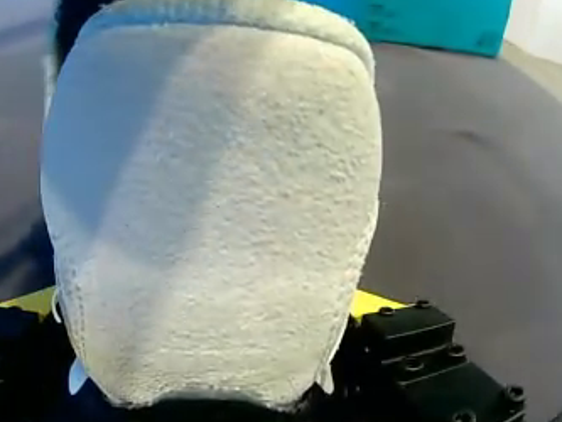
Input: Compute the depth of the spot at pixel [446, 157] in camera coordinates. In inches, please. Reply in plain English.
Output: Relative to the camera, the spot at pixel [446, 157] sits at a depth of 9.3 in.
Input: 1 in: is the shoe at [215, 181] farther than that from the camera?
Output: Yep.
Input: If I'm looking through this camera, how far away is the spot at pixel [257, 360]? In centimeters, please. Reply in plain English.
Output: From where the picture was taken, the spot at pixel [257, 360] is about 6.7 cm away.
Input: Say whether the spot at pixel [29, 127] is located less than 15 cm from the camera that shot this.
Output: Nope.
